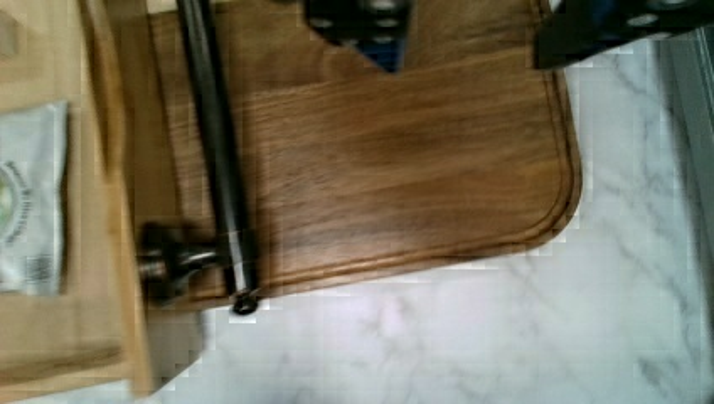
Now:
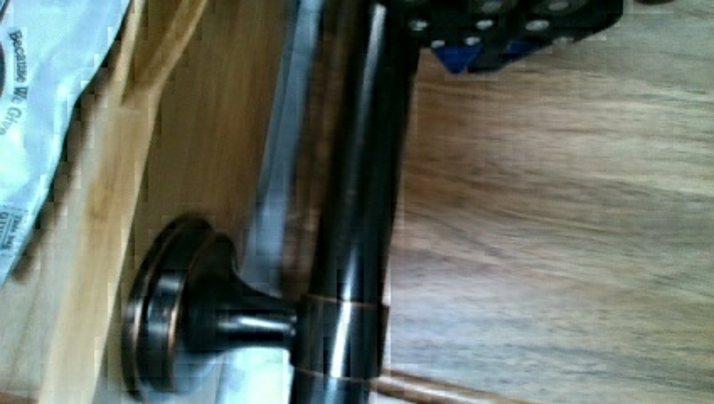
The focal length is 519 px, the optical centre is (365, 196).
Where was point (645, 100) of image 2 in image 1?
hidden
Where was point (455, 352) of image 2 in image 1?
hidden
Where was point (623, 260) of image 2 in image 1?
hidden
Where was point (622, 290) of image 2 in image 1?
hidden
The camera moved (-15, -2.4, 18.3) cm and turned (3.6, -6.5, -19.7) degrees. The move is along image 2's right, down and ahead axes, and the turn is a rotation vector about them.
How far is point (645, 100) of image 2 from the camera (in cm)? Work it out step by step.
Same point in image 1: hidden, so can't triangulate
Depth by eye ≈ 21.5 cm
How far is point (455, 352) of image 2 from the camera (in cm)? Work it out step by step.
Same point in image 1: hidden, so can't triangulate
Depth by eye ≈ 20.3 cm
